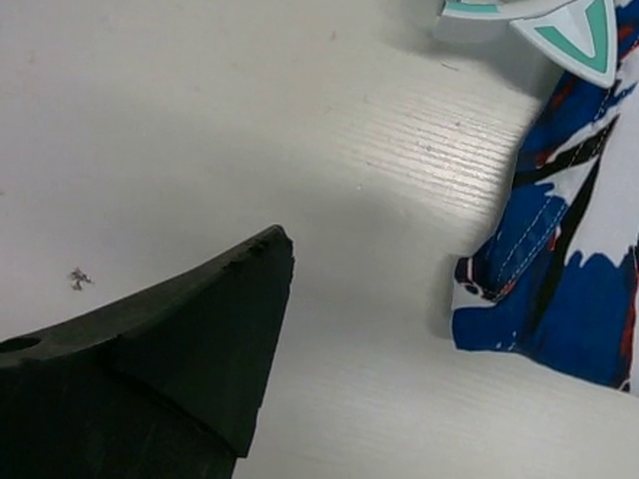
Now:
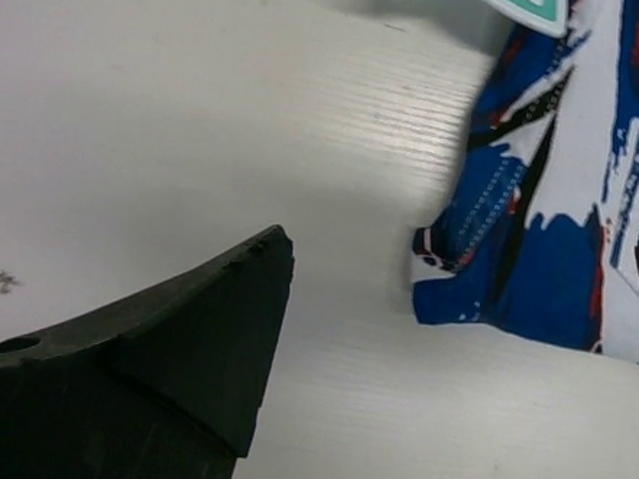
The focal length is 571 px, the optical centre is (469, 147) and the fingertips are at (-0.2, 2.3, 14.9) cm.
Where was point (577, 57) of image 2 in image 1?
[622, 106]
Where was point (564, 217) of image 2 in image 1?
[601, 257]
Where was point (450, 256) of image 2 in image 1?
[491, 286]
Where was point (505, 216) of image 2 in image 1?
[545, 252]
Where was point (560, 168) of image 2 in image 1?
[600, 210]
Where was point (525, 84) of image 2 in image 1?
[572, 129]
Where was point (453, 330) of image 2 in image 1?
[486, 358]
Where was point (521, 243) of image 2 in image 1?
[559, 279]
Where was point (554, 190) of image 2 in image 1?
[593, 230]
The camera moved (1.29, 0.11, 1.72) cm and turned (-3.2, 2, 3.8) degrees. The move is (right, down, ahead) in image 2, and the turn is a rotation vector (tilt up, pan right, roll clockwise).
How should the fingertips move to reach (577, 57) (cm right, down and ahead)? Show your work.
Same point in image 1: (622, 106)
Lens distortion: small
With the camera's turn undone = (622, 106) rotated by (3.2, -2, -3.8) degrees = (598, 65)
Parallax in x = 598 - 577 = 21 px
Pixels from centre = 598 - 469 = 129 px
Depth = (focal length * move right - pixels from centre * move ahead) / parallax = (571 * 1.29 - 129 * 1.72) / 21 = (736.59 - 221.88) / 21 = 514.71 / 21 = 24.5 cm
Right of the camera = (x - centre x) * depth / focal length = (577 - 469) * 24.5 / 571 = 4.6 cm
Down from the camera = (y - centre y) * depth / focal length = (57 - 147) * 24.5 / 571 = -3.9 cm
Offset = (right, down, depth) - fingertips = (4.6, -3.9, 24.5) - (-0.2, 2.3, 14.9) = (4.8, -6.2, 9.6) cm
Is that point where the fingertips would close? no
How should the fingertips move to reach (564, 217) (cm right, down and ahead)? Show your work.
Same point in image 1: (601, 257)
Lens distortion: small
With the camera's turn undone = (601, 257) rotated by (3.2, -2, -3.8) degrees = (585, 215)
Parallax in x = 585 - 564 = 21 px
Pixels from centre = 585 - 469 = 116 px
Depth = (focal length * move right - pixels from centre * move ahead) / parallax = (571 * 1.29 - 116 * 1.72) / 21 = (736.59 - 199.52) / 21 = 537.07 / 21 = 25.6 cm
Right of the camera = (x - centre x) * depth / focal length = (564 - 469) * 25.6 / 571 = 4.3 cm
Down from the camera = (y - centre y) * depth / focal length = (217 - 147) * 25.6 / 571 = 3.1 cm
Offset = (right, down, depth) - fingertips = (4.3, 3.1, 25.6) - (-0.2, 2.3, 14.9) = (4.5, 0.8, 10.7) cm
Is that point where the fingertips would close? no
